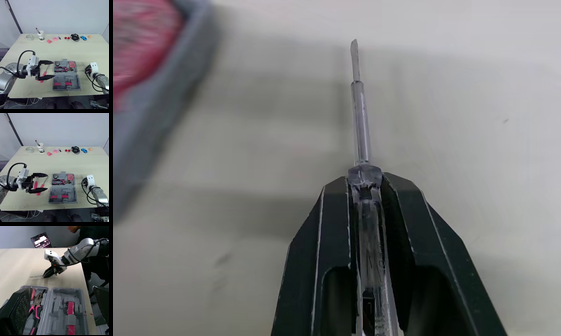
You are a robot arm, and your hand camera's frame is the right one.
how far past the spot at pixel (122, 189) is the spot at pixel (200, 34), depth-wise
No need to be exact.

2 cm.

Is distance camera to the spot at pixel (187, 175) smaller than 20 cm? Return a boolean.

True

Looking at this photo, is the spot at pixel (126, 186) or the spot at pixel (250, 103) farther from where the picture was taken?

The spot at pixel (250, 103).

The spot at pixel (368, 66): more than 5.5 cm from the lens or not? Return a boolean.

True

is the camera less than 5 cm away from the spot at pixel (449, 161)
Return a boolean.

False

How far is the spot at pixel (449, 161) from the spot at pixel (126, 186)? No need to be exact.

12 cm.

